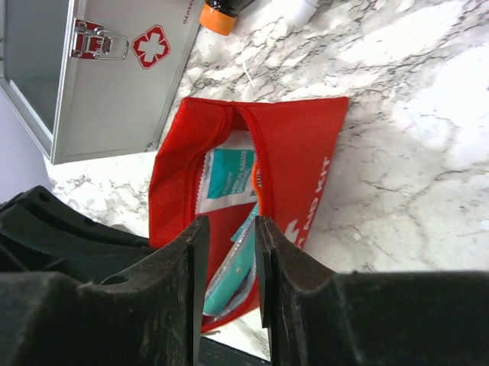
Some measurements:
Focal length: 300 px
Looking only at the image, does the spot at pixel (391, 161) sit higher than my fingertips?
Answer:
Yes.
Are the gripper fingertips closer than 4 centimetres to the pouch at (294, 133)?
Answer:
No.
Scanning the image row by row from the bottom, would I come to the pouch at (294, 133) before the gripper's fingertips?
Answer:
No.
